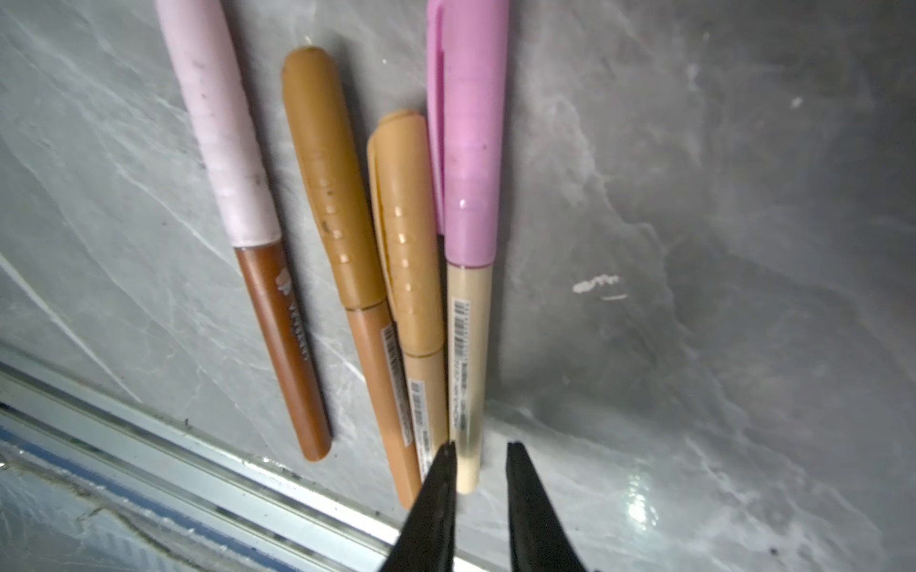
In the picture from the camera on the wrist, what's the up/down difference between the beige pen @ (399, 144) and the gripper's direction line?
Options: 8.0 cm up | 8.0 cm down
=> 8.0 cm up
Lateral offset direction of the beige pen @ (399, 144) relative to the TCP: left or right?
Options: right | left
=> left
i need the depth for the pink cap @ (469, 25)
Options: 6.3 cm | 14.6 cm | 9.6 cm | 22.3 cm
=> 6.3 cm
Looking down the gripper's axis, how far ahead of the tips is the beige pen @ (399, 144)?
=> 1.5 cm
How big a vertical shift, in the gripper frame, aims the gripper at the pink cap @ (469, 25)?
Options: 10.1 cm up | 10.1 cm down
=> 10.1 cm up
